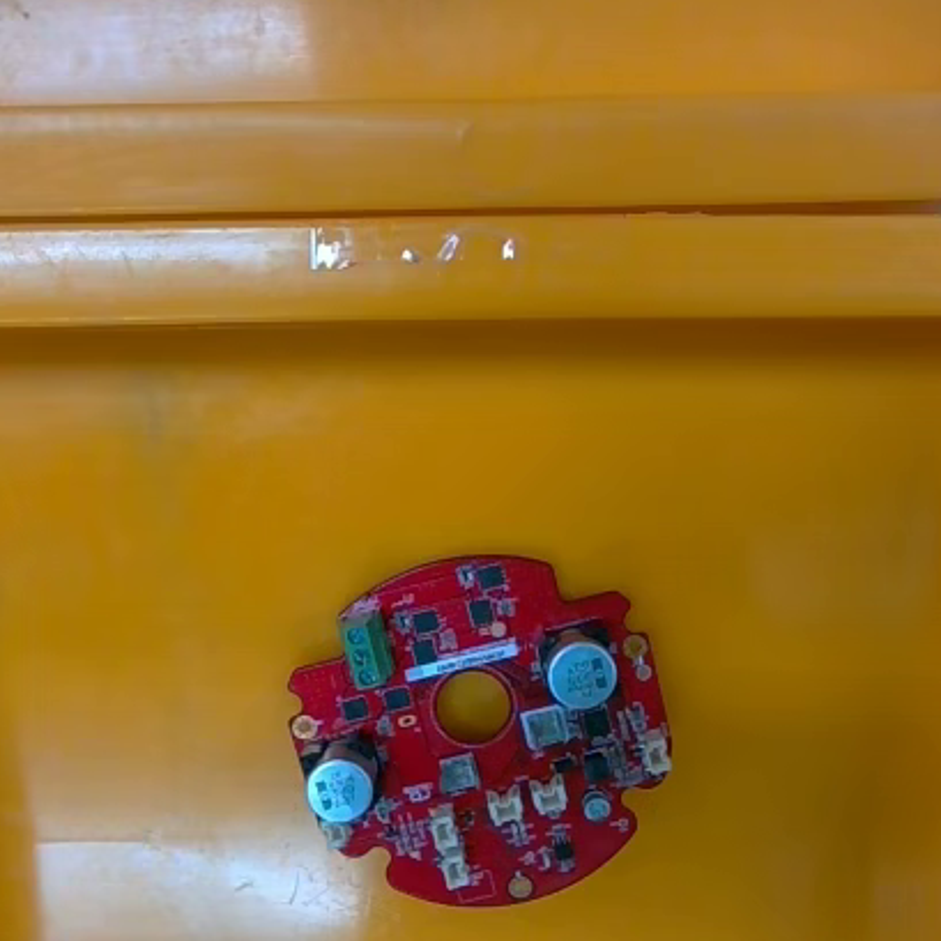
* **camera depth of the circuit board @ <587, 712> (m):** 0.22
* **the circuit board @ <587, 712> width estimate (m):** 0.09
